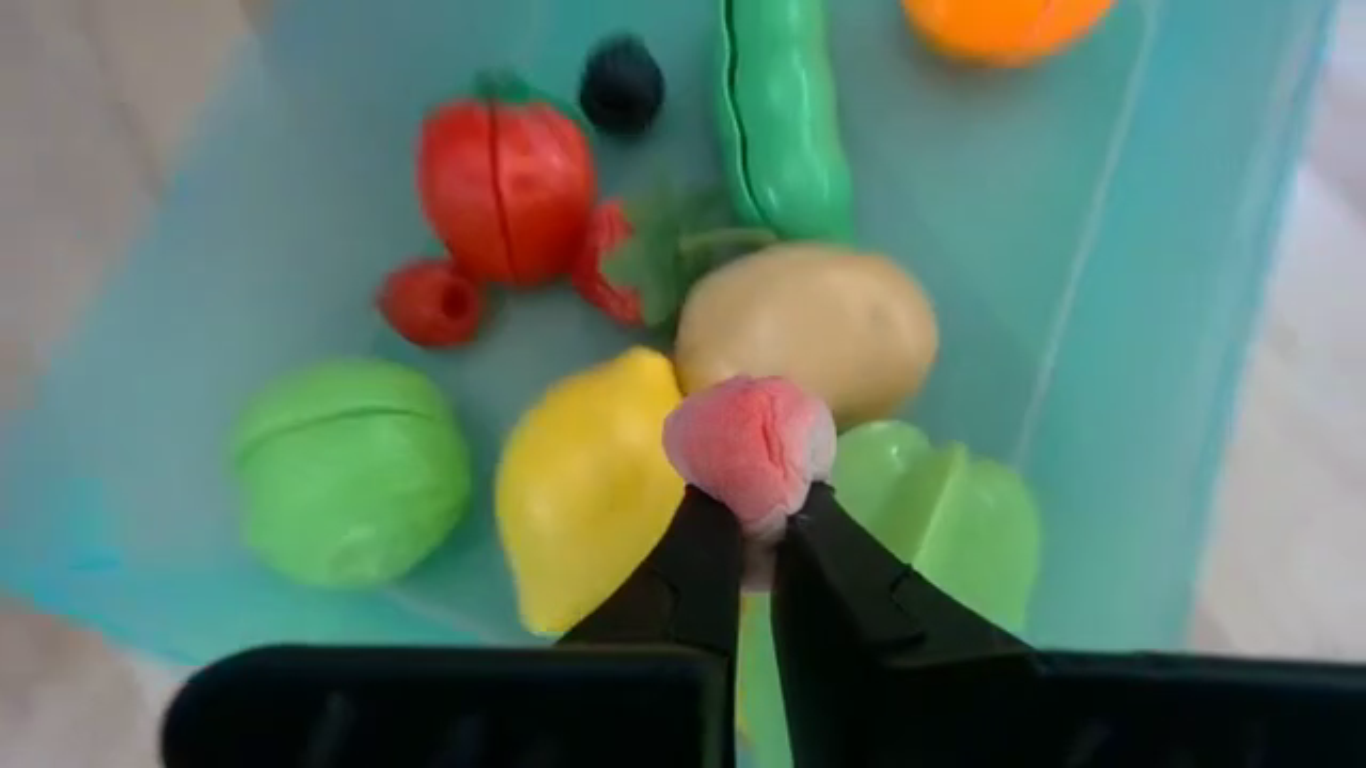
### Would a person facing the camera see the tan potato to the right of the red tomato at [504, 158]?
no

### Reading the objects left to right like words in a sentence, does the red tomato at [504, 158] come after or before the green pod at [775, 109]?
before

